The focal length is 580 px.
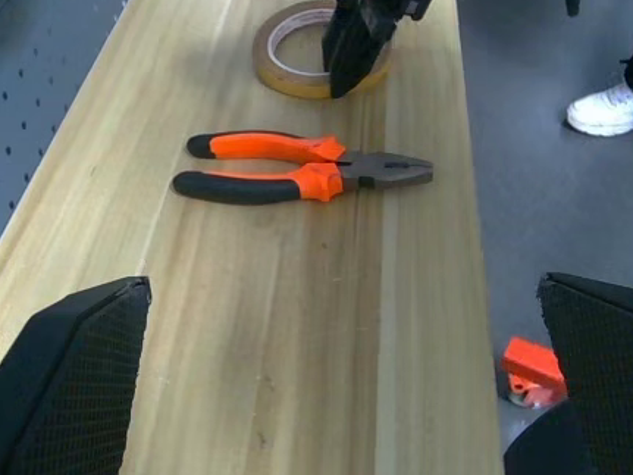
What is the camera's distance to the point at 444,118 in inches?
14.60

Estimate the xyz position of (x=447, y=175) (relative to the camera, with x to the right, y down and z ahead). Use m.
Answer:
(0.076, -0.036, 0.341)

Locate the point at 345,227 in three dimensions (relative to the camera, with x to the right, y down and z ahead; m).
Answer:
(0.016, -0.006, 0.322)

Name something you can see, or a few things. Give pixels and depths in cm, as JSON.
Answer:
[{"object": "pliers", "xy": [319, 183], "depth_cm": 32.8}]

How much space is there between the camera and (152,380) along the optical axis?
0.275 meters

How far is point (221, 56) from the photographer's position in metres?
0.430

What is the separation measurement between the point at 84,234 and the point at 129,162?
0.196ft

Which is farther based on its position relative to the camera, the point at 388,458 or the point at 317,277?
the point at 317,277

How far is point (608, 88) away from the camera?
4.391ft

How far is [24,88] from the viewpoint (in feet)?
1.160

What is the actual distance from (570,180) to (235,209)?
102.3cm

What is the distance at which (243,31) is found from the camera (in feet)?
1.471

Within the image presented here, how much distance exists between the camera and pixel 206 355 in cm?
28.1

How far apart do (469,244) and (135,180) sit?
202mm

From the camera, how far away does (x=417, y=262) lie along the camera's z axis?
0.304m

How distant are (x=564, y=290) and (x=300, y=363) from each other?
0.191m

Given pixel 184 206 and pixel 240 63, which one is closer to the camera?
pixel 184 206

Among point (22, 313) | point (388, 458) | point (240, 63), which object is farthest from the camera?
point (240, 63)
